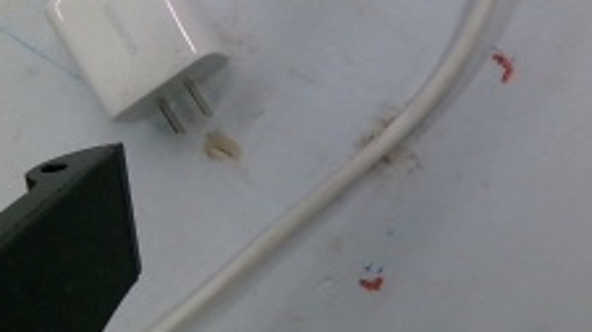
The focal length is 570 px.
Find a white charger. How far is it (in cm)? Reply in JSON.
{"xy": [127, 19], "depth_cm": 19.8}
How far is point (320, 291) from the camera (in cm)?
22.4
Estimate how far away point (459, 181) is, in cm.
21.8
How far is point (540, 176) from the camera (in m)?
0.215
